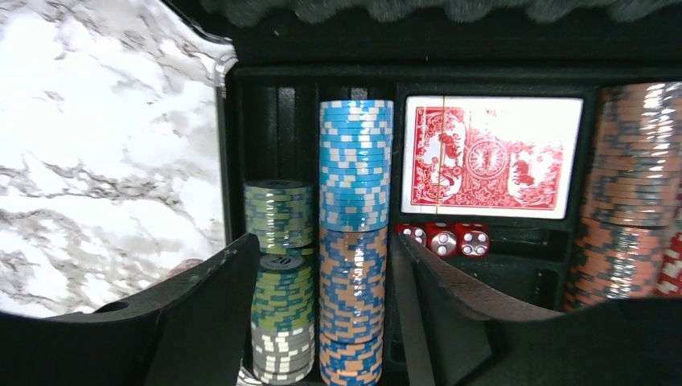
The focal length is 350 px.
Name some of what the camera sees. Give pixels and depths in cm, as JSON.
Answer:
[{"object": "red card deck", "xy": [490, 158], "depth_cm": 19.0}]

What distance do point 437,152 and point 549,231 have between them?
8.6 centimetres

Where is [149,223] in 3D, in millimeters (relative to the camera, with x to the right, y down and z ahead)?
(-140, 19, 249)

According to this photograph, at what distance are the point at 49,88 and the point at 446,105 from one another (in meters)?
0.262

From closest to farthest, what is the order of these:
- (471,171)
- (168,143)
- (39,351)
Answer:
(39,351)
(471,171)
(168,143)

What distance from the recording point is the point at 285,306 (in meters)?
0.200

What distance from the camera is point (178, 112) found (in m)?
0.229

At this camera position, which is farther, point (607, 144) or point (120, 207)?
point (120, 207)

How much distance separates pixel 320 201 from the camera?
0.632ft

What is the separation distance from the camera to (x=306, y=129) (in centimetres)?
20.8

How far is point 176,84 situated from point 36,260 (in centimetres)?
18.2

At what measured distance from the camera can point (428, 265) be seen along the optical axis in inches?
4.06

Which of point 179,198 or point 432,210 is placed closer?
point 432,210

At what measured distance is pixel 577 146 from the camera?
0.184m

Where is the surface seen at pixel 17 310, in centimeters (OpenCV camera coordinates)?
(-26.4, 9.1, 27.8)

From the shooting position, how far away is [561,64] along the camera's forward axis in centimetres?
16.4

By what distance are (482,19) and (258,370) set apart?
0.752 ft

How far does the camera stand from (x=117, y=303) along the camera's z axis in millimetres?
77
